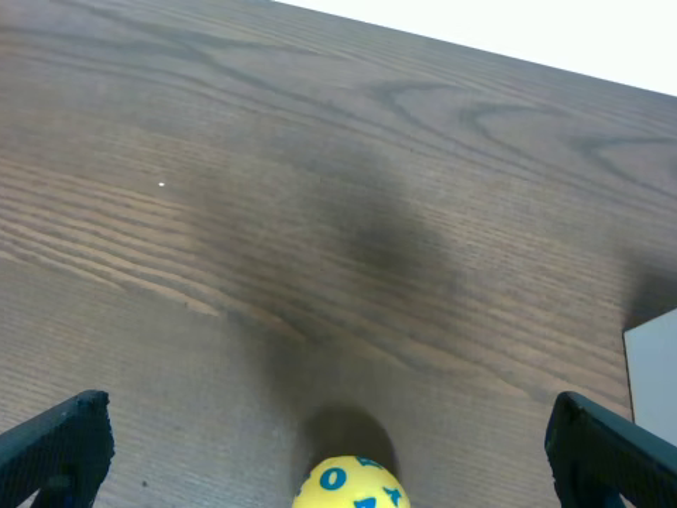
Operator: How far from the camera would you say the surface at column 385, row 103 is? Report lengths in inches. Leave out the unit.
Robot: 17.0
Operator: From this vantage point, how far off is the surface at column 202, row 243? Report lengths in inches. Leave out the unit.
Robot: 13.6
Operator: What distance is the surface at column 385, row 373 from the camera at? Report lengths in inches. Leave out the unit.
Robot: 12.4
